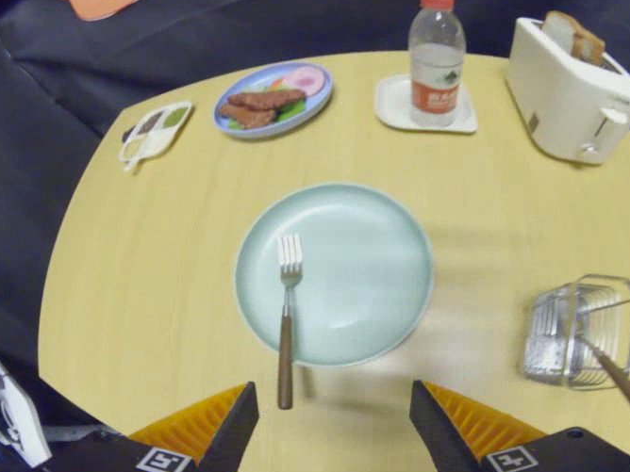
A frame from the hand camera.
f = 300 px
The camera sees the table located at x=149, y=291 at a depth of 14.1 inches.
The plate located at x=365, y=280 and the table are 11.5 inches apart.
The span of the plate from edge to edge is 8.1 inches.
